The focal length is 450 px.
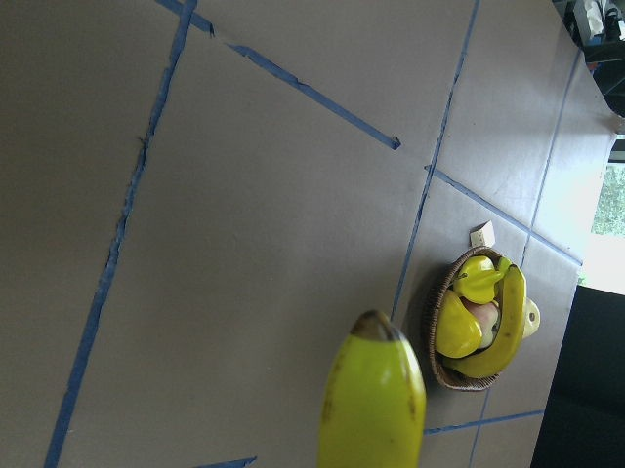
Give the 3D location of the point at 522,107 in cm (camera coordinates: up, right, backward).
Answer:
(22.9, 37.2, -80.4)

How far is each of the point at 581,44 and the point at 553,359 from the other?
0.77m

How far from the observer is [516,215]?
33.73 inches

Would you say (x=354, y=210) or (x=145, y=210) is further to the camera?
(x=354, y=210)

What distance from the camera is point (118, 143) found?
34.3 cm

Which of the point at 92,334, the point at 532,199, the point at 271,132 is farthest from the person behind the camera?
the point at 532,199

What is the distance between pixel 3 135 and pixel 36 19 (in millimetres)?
79

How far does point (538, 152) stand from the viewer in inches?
34.72

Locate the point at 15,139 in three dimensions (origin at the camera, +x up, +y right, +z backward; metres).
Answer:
(0.064, -0.196, -0.298)

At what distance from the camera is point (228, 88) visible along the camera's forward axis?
0.40m

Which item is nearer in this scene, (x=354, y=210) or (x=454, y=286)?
(x=354, y=210)

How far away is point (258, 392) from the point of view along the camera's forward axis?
480 mm

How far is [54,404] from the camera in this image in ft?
1.12

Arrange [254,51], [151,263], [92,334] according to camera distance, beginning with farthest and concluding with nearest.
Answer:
[254,51] > [151,263] > [92,334]

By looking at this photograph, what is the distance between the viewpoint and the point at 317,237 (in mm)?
504

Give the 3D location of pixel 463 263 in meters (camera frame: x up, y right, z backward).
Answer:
(-0.040, 0.221, -0.667)

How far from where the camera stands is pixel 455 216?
2.306 ft

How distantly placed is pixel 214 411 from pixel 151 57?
0.33m

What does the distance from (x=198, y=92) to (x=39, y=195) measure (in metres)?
0.15

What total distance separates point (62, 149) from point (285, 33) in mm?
230

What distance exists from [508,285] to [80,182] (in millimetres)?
589

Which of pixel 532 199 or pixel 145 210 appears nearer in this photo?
pixel 145 210

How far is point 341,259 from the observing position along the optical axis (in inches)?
21.15
